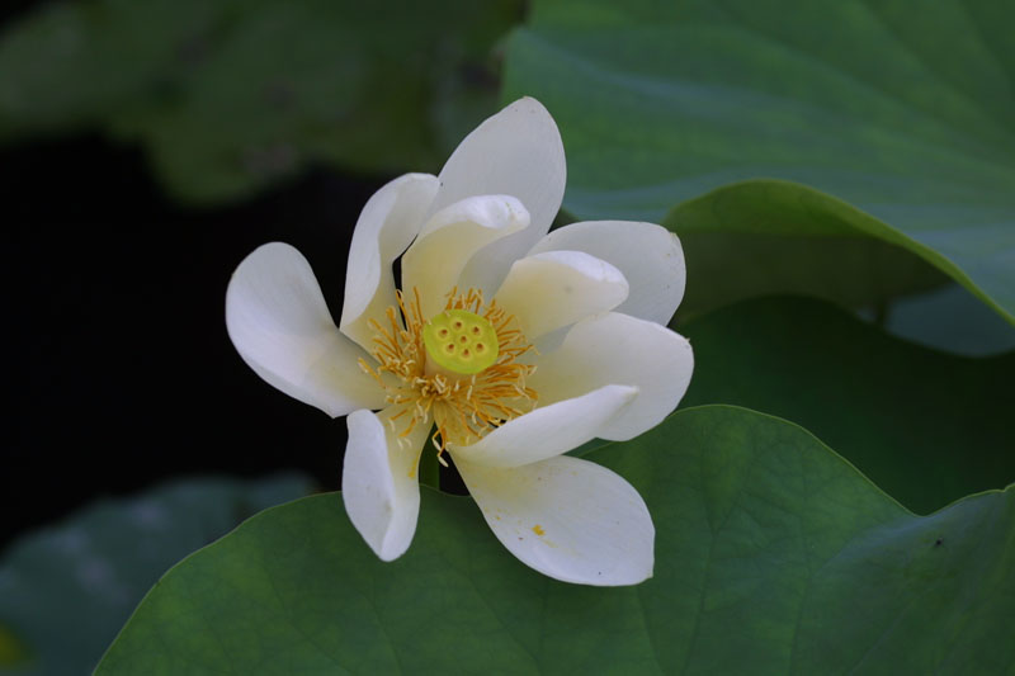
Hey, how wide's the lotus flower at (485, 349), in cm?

15.4 centimetres

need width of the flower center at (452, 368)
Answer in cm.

6.5 centimetres

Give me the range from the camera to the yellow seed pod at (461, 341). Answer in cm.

61.3 centimetres

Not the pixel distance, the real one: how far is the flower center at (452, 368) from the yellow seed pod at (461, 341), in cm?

1.1 centimetres

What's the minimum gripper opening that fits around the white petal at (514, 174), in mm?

45 millimetres

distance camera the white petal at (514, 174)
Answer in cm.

61.5 centimetres

